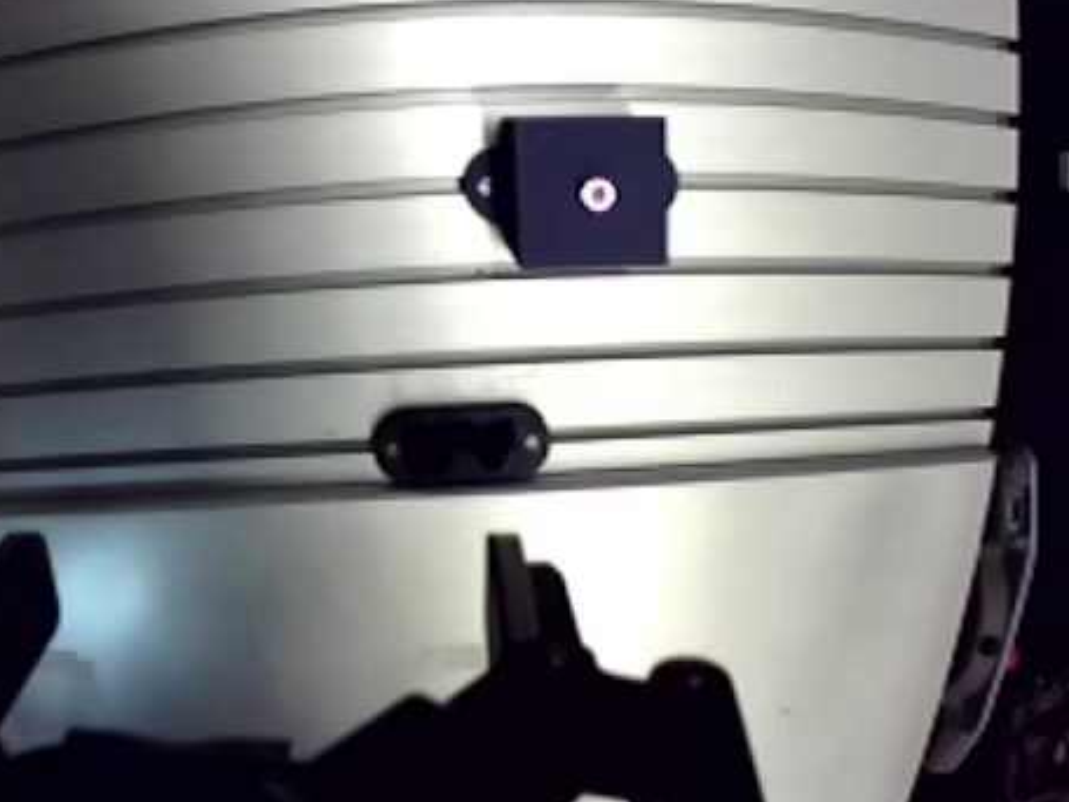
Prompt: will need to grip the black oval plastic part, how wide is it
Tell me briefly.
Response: The black oval plastic part measures 4.6 centimetres across.

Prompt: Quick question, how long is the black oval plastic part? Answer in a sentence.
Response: Based on the photo, the length of the black oval plastic part is estimated at 10.3 centimetres.

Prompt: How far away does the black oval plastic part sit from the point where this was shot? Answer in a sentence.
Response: The camera is separated from the black oval plastic part by 52.2 centimetres.

